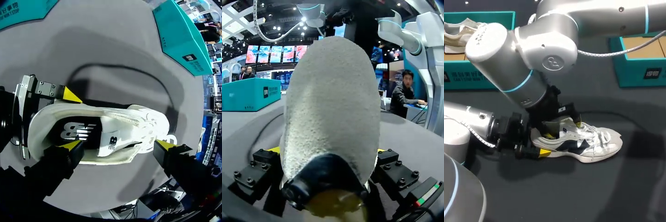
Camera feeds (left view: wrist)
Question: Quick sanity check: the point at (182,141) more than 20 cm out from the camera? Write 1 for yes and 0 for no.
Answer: 1

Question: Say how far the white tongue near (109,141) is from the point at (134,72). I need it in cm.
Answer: Roughly 19.3 cm.

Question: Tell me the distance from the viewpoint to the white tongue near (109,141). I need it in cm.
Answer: The camera is 11.1 cm from the white tongue near (109,141).

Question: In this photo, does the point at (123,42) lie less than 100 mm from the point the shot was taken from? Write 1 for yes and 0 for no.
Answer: 0

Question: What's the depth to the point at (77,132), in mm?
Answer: It's roughly 150 mm from the lens.

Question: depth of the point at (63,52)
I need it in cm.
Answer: Its depth is about 16.4 cm.

